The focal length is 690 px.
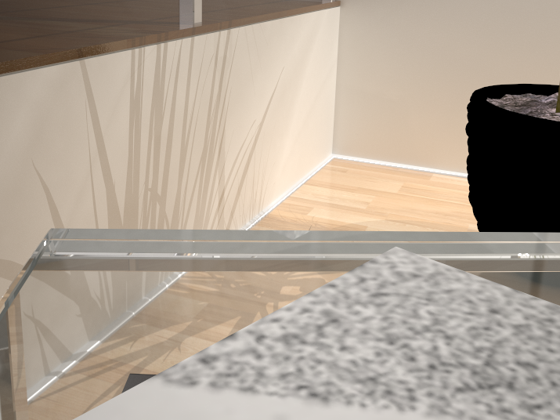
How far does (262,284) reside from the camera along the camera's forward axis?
1.33ft

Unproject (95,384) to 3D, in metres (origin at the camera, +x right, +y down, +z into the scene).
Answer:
(-0.08, 0.08, 0.32)

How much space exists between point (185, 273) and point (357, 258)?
0.36 ft

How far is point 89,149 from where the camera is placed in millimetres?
939

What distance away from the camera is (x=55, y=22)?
1.12m

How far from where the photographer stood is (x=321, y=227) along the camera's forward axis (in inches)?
59.5

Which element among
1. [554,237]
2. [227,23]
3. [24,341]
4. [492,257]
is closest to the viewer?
[24,341]

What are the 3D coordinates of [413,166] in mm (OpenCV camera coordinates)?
(373, -121, 1910)

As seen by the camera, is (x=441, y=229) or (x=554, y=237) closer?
(x=554, y=237)

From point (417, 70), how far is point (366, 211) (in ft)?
1.52

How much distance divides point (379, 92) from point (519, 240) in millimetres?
1451

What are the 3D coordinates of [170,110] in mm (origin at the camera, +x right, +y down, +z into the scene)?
(-179, -162, 1113)

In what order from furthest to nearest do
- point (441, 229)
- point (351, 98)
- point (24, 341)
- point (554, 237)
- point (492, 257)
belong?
point (351, 98) → point (441, 229) → point (554, 237) → point (492, 257) → point (24, 341)

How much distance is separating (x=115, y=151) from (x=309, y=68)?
81cm

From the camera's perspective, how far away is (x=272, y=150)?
156cm

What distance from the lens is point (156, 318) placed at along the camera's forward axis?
0.37 m

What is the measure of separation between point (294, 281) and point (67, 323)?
13 cm

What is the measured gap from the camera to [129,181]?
1.04m

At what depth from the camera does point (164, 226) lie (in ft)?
3.82

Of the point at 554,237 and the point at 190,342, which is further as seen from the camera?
the point at 554,237

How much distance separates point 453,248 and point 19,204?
57 cm

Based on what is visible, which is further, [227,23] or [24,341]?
[227,23]

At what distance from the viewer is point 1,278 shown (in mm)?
833
